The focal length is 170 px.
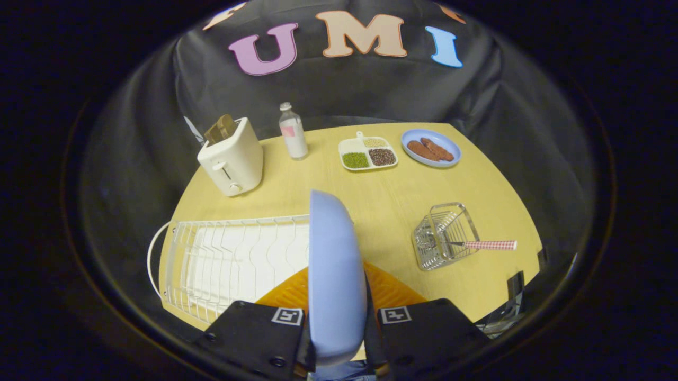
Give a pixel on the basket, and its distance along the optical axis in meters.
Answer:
(444, 235), 0.302 meters

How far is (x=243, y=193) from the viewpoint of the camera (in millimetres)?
423

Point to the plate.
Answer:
(335, 275)

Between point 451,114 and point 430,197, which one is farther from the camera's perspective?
point 451,114

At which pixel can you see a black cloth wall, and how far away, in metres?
[344,90], 0.625 metres

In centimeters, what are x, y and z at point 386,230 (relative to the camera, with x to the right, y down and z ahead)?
(8.4, 7.6, 33.6)

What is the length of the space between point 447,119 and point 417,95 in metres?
0.223

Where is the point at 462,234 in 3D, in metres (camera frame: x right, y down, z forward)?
(0.253, 0.090, 0.303)

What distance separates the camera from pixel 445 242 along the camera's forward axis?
0.295 metres

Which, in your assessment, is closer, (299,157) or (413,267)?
(413,267)

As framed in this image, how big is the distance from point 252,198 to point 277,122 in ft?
1.765

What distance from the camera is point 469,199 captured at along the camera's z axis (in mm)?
371

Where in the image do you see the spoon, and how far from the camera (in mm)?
(479, 245), 184 mm

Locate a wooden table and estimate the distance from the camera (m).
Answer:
[391, 201], 0.383 m

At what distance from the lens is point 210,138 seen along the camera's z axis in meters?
0.330

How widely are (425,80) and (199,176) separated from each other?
1.063 metres

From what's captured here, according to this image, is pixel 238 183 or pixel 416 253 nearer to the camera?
pixel 416 253

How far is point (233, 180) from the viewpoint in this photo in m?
0.372

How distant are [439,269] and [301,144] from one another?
0.492 metres

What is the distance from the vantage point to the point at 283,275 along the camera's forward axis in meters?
0.273

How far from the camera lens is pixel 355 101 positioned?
68.0 cm

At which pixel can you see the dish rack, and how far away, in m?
[233,264], 0.283 m

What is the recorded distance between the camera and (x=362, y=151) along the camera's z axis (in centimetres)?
49.5
